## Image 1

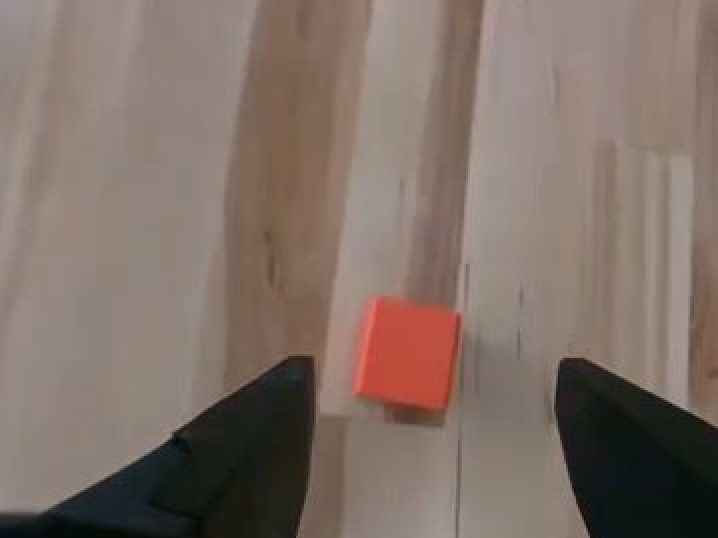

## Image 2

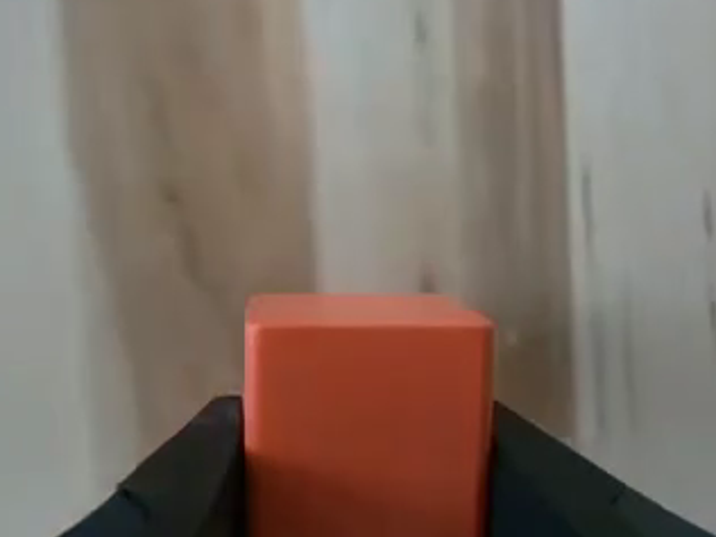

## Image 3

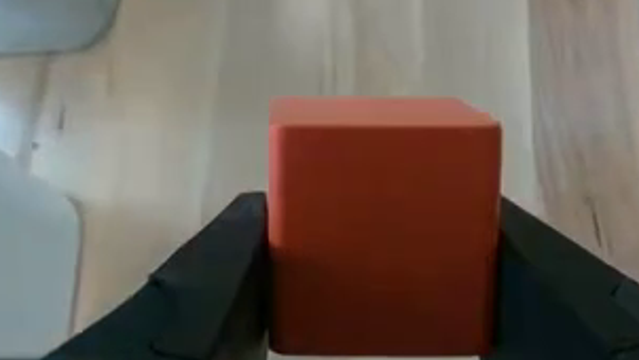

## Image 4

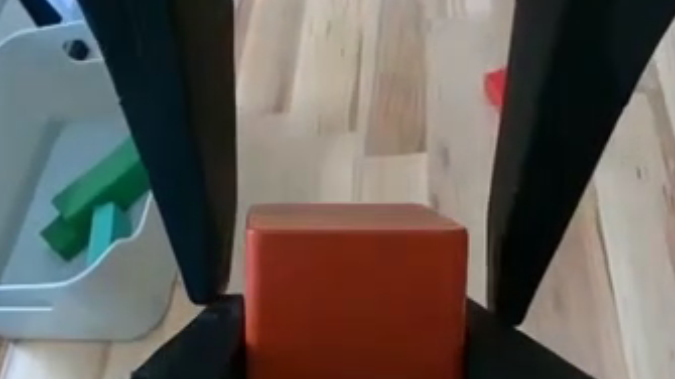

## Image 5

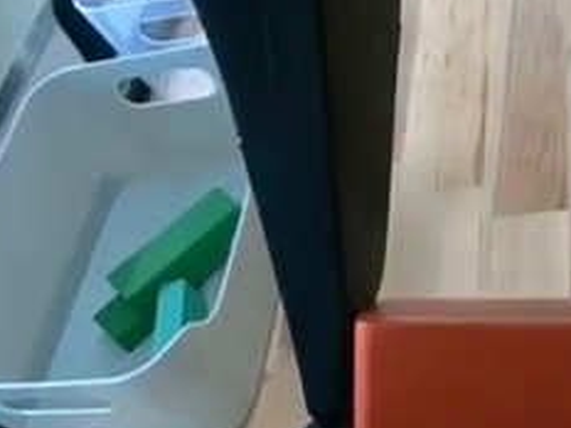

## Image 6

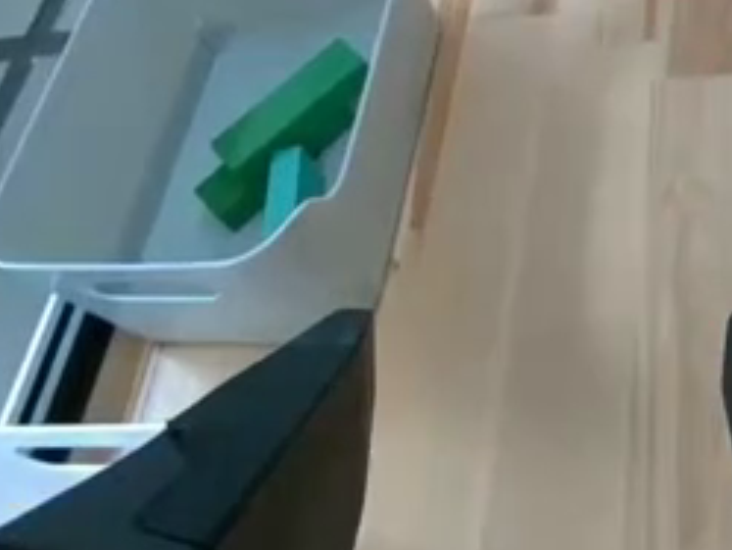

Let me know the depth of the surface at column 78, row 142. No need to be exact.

420 mm

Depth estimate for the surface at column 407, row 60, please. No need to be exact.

402 mm

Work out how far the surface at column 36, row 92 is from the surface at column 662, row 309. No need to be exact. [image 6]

2112 mm

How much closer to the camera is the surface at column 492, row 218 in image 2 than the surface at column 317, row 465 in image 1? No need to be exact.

88 mm

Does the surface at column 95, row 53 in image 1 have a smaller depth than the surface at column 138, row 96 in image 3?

yes

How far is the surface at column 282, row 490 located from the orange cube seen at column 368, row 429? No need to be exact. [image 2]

13 mm

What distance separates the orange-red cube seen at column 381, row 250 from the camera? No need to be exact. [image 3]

93 mm

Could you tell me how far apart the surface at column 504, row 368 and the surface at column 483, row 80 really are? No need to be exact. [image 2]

51 mm

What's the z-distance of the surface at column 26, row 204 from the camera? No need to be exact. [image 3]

253 mm

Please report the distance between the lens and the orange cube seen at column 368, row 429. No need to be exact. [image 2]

92 mm

